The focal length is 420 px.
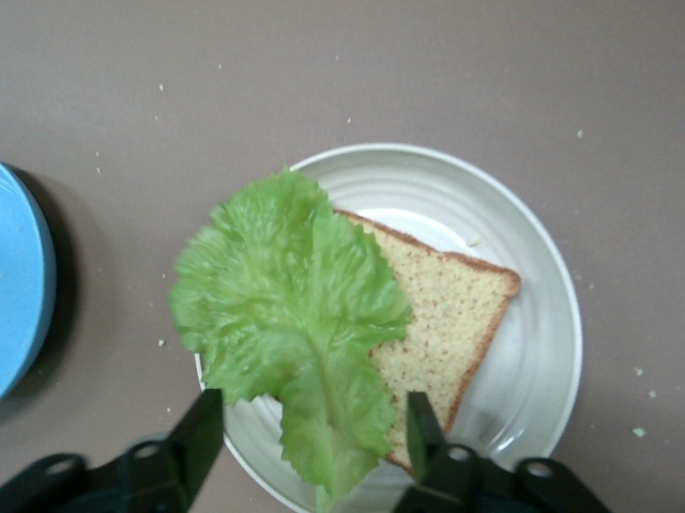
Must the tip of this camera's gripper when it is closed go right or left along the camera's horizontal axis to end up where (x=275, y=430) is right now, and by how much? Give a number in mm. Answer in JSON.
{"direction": "left", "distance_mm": 29}

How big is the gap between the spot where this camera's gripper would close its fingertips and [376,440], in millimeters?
58

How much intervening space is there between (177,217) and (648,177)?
10.72 inches

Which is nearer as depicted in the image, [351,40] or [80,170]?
[351,40]

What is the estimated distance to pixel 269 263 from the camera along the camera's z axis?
0.206 m

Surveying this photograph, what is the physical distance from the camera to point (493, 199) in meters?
0.206

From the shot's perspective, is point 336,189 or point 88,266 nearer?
point 336,189

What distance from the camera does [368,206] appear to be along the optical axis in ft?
0.758

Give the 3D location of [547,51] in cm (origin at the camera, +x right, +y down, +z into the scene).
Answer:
(11.2, -11.5, 22.7)

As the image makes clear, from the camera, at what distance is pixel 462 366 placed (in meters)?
0.205

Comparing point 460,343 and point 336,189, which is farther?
point 336,189

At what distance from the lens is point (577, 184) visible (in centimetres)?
21.9

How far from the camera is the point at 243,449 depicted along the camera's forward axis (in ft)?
0.749

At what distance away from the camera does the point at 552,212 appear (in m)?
0.221

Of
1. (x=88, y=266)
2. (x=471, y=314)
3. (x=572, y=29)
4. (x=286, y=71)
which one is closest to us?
(x=471, y=314)

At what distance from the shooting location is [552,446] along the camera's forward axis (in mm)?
190

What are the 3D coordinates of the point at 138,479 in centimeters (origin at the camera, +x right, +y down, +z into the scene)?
(-5.0, 5.4, 10.0)

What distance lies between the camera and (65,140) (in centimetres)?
29.5

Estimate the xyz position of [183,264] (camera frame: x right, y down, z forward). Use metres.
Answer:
(-0.088, 0.003, 0.224)

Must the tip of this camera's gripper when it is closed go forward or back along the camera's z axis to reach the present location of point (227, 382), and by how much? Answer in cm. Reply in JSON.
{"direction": "forward", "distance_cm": 3.6}

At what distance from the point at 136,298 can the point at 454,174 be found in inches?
8.42

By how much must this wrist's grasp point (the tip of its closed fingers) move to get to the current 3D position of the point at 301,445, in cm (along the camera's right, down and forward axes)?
(-1.0, 2.8, 3.0)

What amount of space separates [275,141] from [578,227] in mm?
180

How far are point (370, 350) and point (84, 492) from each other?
137 millimetres

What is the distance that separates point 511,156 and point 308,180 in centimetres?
11.2

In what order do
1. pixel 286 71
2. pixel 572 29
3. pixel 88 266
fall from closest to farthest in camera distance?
pixel 572 29 → pixel 286 71 → pixel 88 266

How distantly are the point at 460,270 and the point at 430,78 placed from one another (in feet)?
0.382
